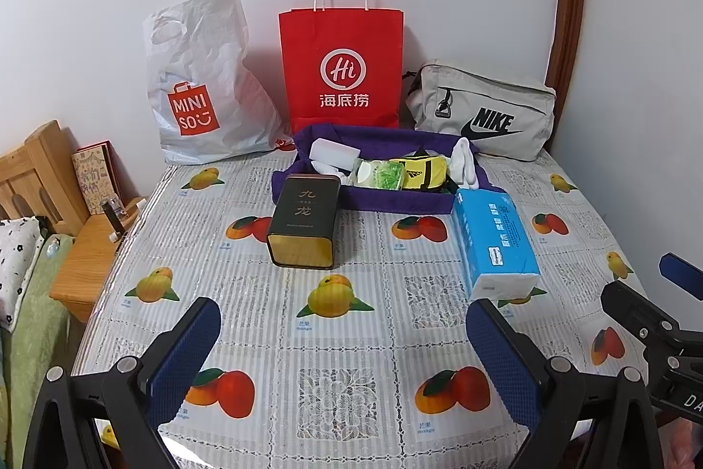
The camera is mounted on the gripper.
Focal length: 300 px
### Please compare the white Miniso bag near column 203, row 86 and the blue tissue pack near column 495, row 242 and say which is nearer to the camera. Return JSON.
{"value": "blue tissue pack"}

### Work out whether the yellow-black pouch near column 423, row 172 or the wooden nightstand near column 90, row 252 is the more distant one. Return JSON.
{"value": "wooden nightstand"}

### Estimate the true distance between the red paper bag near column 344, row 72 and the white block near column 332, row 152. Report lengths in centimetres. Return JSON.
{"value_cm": 16.5}

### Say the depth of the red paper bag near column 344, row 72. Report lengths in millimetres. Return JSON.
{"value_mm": 522}

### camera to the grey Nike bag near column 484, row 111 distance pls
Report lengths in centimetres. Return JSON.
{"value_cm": 54.6}

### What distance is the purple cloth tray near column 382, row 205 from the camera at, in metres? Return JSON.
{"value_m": 0.452}

